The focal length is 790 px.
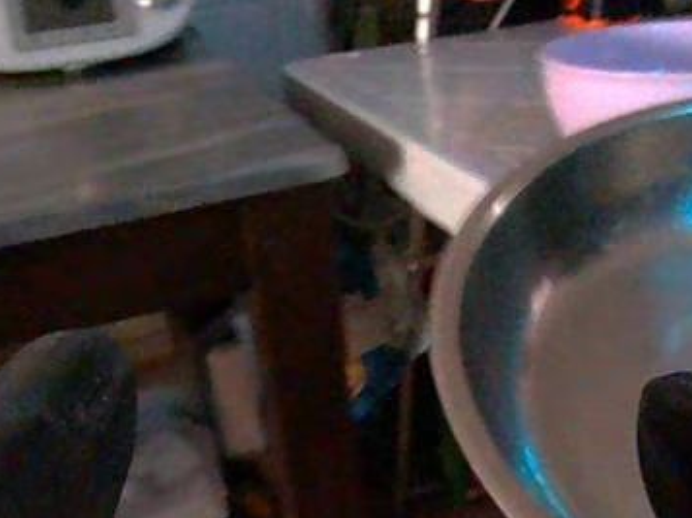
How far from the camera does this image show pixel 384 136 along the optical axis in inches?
21.69

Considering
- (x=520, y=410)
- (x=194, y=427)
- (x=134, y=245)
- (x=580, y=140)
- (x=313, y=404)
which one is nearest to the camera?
(x=520, y=410)

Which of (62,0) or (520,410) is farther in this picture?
(62,0)

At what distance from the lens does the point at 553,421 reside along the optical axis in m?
0.186

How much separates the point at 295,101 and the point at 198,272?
0.297 meters

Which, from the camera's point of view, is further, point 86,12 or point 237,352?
point 237,352

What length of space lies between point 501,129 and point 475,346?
1.084 feet

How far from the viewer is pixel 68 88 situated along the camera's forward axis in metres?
0.732

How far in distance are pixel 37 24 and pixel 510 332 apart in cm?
70.2

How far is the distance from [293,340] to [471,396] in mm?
407

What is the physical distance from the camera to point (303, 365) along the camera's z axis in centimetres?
57.2

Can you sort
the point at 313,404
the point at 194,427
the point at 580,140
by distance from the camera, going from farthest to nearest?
the point at 194,427 > the point at 313,404 > the point at 580,140

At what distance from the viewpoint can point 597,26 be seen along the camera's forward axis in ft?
2.639

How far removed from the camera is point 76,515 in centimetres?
7.8

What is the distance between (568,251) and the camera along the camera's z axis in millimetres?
229

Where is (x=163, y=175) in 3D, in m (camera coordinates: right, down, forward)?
(-0.108, -0.049, 0.472)

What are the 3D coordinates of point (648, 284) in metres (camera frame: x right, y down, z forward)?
(0.086, 0.007, 0.227)

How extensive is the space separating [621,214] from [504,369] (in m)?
0.071

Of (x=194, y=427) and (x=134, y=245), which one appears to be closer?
(x=134, y=245)

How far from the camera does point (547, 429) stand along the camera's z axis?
0.604 feet

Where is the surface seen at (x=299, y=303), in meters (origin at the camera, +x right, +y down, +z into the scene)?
(-0.033, 0.032, 0.547)

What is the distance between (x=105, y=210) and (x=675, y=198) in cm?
32.1

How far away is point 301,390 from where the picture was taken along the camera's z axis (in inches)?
22.93
